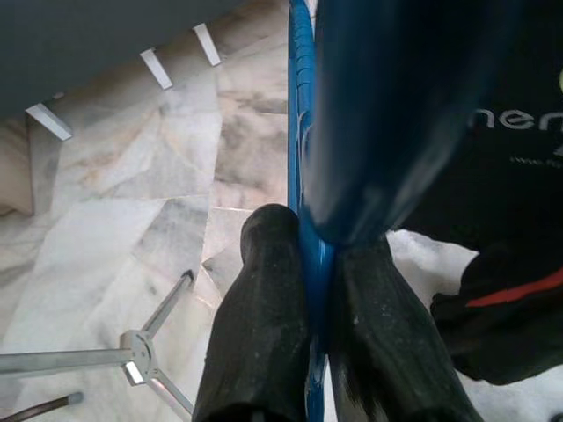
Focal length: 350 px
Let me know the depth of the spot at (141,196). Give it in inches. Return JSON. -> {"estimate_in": 41.9}
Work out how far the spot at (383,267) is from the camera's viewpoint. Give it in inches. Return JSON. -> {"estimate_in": 2.9}
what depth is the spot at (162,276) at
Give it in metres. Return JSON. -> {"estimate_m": 0.935}
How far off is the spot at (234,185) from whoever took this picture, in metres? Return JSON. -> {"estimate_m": 1.019}
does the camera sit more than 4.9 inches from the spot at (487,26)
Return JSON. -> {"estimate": false}
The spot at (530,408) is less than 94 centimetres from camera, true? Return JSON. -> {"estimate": true}
